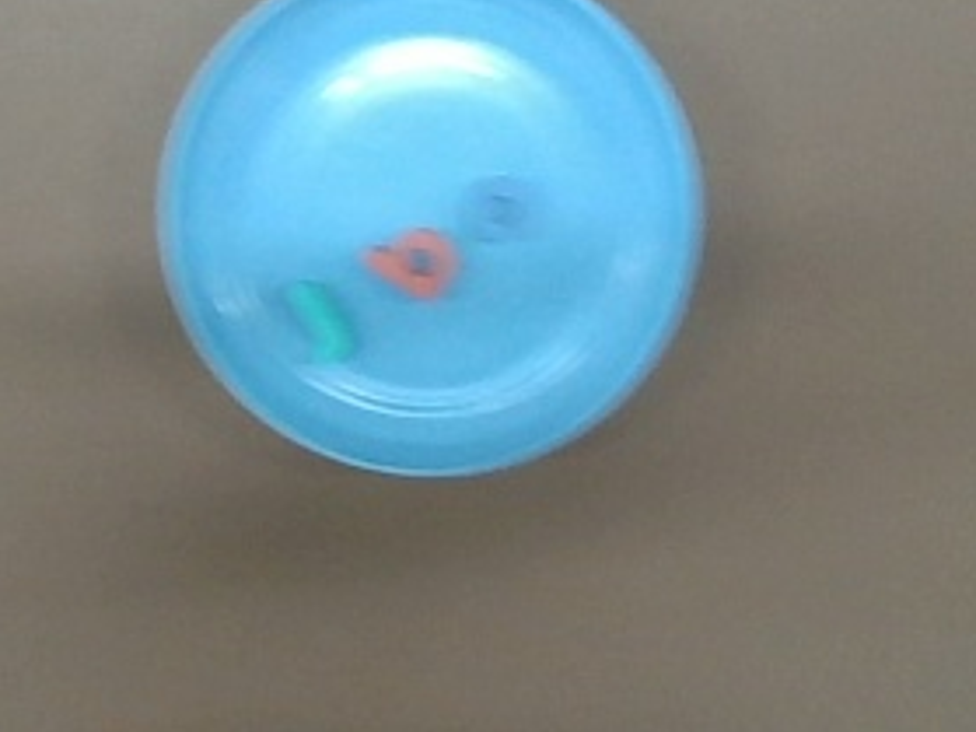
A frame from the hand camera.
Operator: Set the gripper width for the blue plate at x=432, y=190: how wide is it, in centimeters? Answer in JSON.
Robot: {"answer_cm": 20}
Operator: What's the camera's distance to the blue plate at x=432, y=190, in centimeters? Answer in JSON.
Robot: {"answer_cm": 52}
